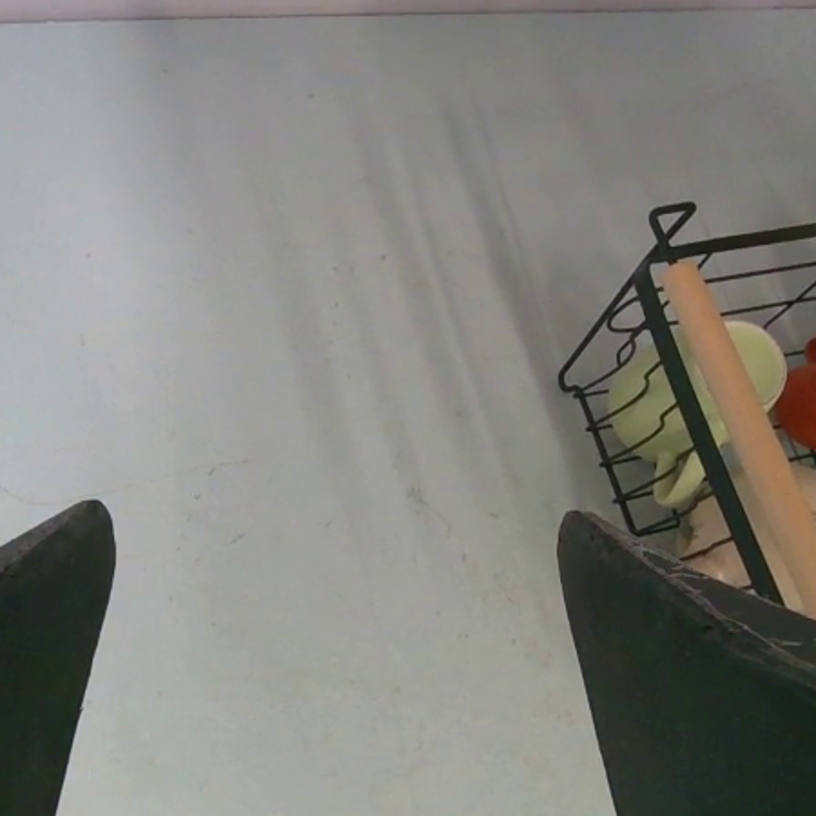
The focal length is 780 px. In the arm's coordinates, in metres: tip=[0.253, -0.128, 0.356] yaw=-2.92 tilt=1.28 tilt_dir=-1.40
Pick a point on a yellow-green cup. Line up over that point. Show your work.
Yellow-green cup: pixel (642, 407)
Where the gripper would land: (236, 689)
Offset right in the picture ≈ 0.253 m
Offset up in the picture ≈ 0.174 m
Picture right, in the arm's axes = (cos(yaw), sin(yaw)) = (cos(-2.92), sin(-2.92)) = (-0.976, -0.220)
Picture up, in the arm's axes = (-sin(yaw), cos(yaw)) = (0.220, -0.976)
Move = offset right × picture right + offset up × picture up = 0.253 × (-0.976, -0.220) + 0.174 × (0.220, -0.976) = (-0.209, -0.225) m
Goal = tip + move = (0.253, -0.128) + (-0.209, -0.225) = (0.044, -0.353) m
Distance to move = √((-0.209)² + (-0.225)²) = 0.307 m
Lined up to begin with (within 0.02 m)? 0.307 ≥ 0.02, so no
